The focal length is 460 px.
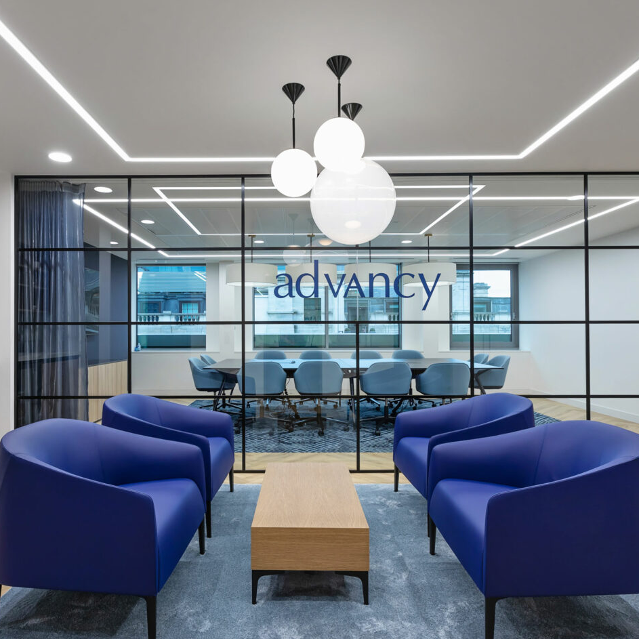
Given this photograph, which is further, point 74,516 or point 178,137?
point 178,137

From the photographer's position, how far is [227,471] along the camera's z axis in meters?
3.15

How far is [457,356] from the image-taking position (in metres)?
4.13

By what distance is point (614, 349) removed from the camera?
418 centimetres

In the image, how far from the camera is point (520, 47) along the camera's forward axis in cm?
230

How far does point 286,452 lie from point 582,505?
280 centimetres

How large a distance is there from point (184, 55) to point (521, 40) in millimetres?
1675

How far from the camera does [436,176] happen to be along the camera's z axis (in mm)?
4085

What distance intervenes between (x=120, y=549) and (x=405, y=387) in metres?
2.87

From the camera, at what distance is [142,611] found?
200cm

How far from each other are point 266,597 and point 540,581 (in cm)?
119

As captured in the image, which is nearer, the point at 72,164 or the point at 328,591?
the point at 328,591

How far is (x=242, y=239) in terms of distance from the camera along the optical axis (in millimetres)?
4151

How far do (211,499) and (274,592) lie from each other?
774mm

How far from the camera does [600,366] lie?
4.11m

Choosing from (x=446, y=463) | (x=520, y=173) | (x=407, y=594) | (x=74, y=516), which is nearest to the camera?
(x=74, y=516)

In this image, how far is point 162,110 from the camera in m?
2.94

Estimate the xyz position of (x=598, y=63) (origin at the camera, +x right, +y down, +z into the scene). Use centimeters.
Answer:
(147, -135, 242)

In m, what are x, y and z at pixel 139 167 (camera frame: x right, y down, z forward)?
(-1.51, -1.28, 3.91)

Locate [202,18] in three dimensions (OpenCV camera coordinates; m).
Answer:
(-0.53, -1.35, 2.10)

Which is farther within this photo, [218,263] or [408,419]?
[218,263]

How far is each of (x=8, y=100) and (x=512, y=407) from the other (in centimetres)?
362

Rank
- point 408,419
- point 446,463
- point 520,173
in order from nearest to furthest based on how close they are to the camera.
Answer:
point 446,463, point 408,419, point 520,173
